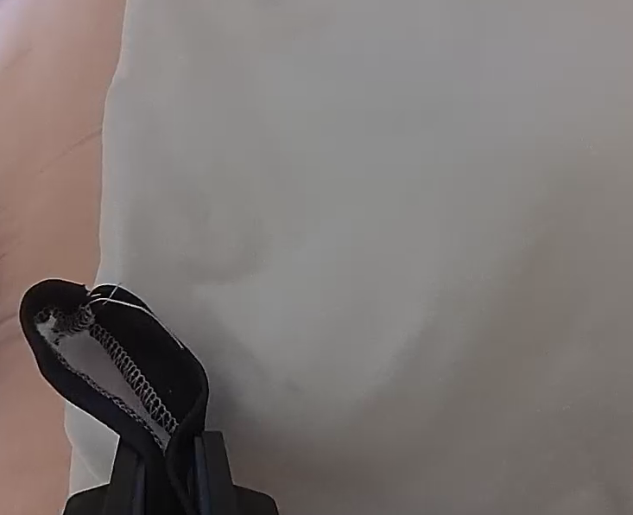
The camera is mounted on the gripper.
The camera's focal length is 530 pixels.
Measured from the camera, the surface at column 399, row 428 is 4.2 inches away.
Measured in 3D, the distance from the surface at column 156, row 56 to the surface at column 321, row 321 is 6.2 inches.
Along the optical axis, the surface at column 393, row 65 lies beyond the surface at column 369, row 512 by 1.9 inches.
